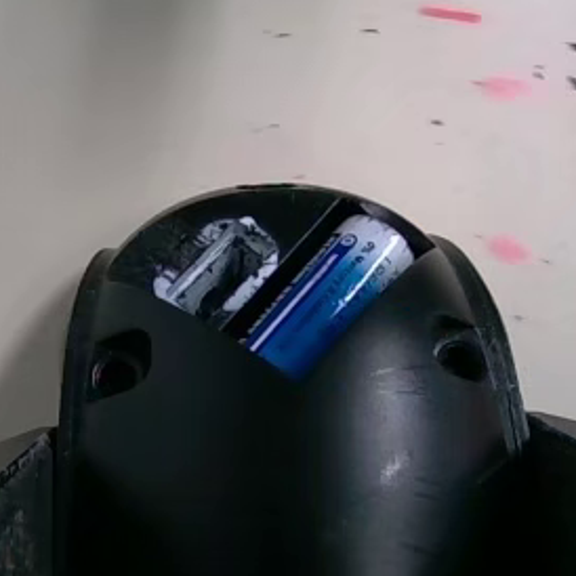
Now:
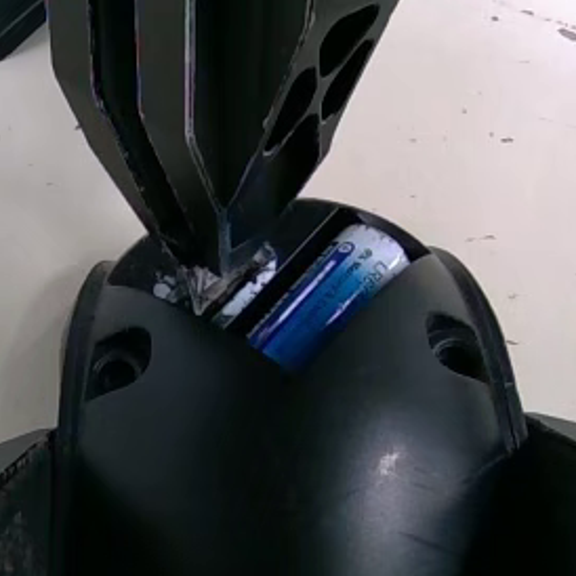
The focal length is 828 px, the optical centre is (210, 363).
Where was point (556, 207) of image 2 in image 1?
[332, 91]
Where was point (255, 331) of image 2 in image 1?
moved
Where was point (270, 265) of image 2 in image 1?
moved
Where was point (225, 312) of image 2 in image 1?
moved
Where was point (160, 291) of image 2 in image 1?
on the gripper
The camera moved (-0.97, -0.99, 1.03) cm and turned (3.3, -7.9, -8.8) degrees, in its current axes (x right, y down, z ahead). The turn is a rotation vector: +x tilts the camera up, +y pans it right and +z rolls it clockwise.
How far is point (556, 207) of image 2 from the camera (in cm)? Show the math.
In image 1: (332, 91)
Lens distortion: small
Without the rotation = (332, 91) rotated by (-3.3, 7.9, 8.8) degrees = (486, 166)
Parallax in x = 486 - 556 = -70 px
Pixels from centre = 486 - 210 = 276 px
Depth = (focal length * move right - pixels from centre * move ahead) / parallax = (828 * (-0.97) - 276 * 1.03) / (-70) = (-803.16 - 284.28) / (-70) = -1087.44 / (-70) = 15.5 cm
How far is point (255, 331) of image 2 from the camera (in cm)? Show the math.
In image 1: it moved, so can't triangulate
Estimated depth ≈ 10.6 cm
